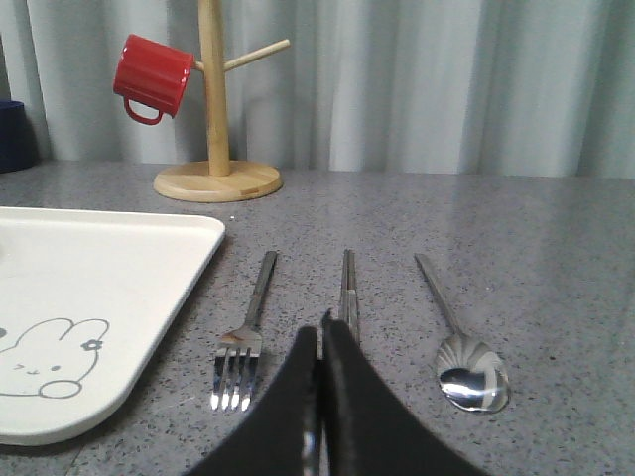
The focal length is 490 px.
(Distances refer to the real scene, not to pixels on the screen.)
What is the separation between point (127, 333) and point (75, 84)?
0.484 metres

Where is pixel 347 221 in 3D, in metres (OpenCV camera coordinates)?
(0.033, -0.005, 0.486)

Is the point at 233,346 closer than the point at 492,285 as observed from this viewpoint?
Yes

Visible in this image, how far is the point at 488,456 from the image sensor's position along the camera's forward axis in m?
0.218

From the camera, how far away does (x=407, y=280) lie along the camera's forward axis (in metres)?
0.372

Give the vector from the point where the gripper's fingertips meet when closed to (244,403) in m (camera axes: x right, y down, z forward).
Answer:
(-0.037, 0.055, 0.125)

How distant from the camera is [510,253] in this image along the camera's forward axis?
42.3 cm

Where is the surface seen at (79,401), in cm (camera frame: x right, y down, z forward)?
(-11.5, 8.5, 24.1)

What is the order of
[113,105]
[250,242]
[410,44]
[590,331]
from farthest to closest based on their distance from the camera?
[113,105]
[410,44]
[250,242]
[590,331]

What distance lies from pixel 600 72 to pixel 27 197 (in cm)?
68.8

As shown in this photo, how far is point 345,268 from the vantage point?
0.387 m

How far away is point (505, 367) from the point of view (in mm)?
278

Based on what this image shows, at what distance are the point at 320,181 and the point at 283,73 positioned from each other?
0.490 ft

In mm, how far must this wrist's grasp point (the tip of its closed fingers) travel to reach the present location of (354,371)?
28

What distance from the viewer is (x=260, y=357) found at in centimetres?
28.0

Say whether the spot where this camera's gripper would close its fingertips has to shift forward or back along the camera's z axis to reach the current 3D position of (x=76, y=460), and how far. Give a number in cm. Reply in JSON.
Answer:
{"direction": "forward", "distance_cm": 9.4}

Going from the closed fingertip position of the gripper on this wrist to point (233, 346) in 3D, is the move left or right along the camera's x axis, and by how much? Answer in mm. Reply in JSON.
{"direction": "left", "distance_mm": 46}

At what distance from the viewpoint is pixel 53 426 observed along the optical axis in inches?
8.19

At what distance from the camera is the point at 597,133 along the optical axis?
2.111ft

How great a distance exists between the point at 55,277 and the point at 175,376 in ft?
0.514

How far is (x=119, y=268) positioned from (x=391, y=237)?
0.233 meters

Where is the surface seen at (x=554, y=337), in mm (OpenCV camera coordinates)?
(149, 69, 306)

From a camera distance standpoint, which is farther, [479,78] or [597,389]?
[479,78]

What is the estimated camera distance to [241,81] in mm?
636

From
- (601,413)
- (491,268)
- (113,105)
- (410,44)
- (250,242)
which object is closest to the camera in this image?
(601,413)

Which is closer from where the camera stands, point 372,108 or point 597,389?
point 597,389

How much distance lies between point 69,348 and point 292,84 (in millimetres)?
455
